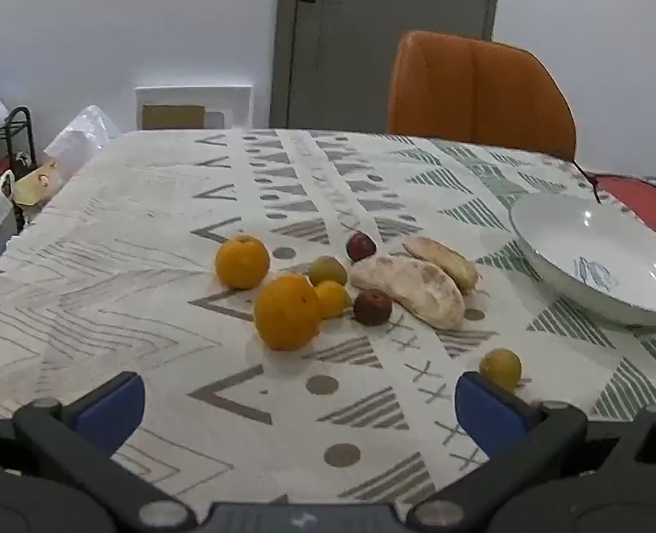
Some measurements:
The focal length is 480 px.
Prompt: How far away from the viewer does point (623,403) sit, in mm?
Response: About 259 mm.

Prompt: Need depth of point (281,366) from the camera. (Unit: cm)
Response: Its depth is about 26.6 cm.

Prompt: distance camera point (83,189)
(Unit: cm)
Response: Estimated at 43.0 cm.

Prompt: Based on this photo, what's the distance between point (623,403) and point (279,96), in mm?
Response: It comes to 1695 mm.

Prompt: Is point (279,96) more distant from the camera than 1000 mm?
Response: yes

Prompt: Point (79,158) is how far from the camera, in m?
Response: 1.486 m.

